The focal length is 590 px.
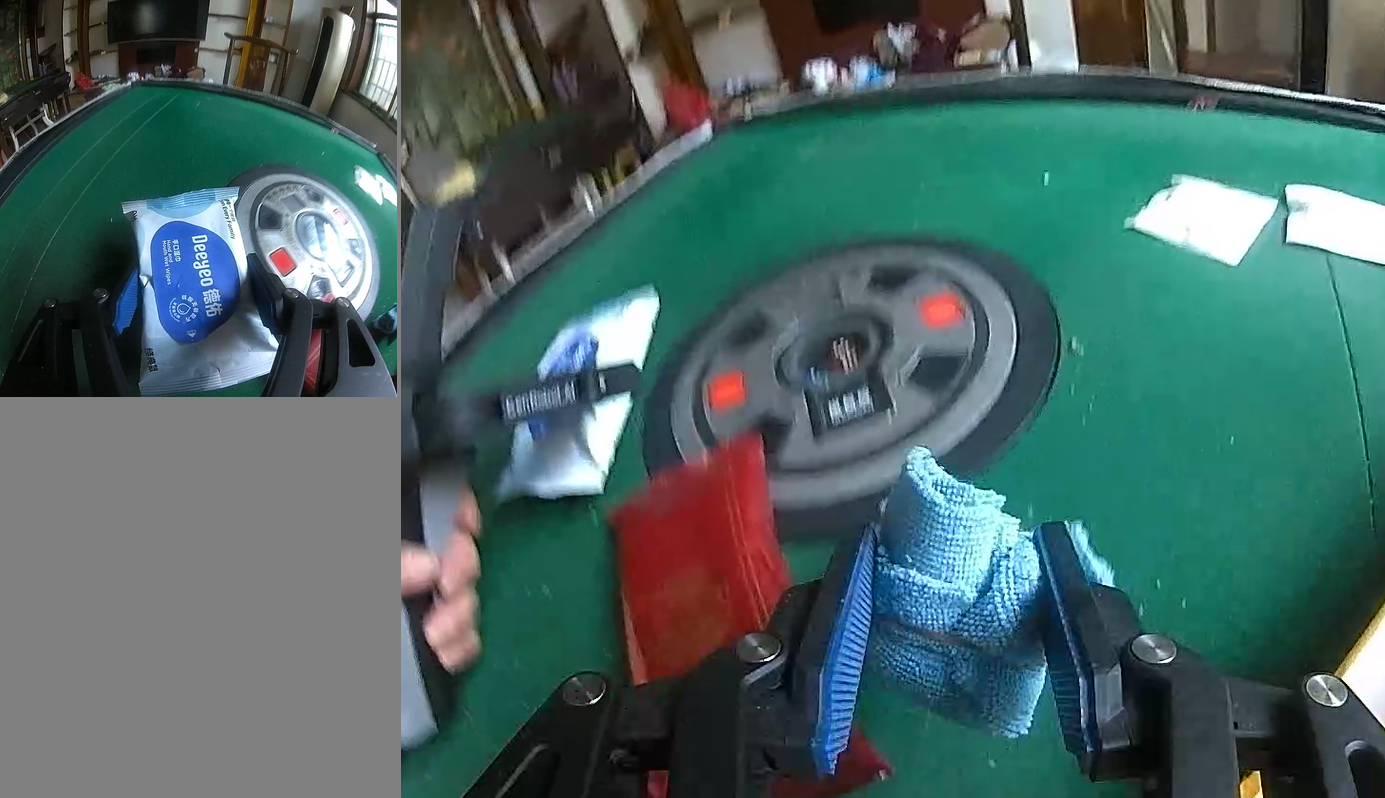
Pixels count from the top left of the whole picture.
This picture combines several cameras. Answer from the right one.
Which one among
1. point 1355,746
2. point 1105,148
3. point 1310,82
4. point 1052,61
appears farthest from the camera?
point 1052,61

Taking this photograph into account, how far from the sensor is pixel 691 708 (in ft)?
0.211

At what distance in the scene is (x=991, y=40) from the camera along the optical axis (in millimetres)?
2098

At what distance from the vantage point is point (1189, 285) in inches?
11.14

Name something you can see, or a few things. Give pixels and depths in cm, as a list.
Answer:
- red pouch (701, 559): 20.3 cm
- blue cloth (960, 588): 10.4 cm
- green tabletop (1198, 397): 23.1 cm

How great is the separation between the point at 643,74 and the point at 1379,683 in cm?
385.0

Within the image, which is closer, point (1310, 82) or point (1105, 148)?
point (1105, 148)

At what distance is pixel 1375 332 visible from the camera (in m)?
0.226

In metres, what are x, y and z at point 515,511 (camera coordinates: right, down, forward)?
(-0.218, 0.062, 0.284)

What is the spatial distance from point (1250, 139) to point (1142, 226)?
198 millimetres

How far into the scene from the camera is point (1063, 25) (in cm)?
202.1

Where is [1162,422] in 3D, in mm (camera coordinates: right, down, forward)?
(112, 10, 227)

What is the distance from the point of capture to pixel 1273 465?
0.196 meters

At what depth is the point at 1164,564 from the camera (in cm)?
18.4

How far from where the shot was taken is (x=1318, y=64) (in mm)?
1311

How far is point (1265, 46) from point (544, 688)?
260.4 centimetres

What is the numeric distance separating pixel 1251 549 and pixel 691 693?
0.189 meters

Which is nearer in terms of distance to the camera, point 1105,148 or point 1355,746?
point 1355,746
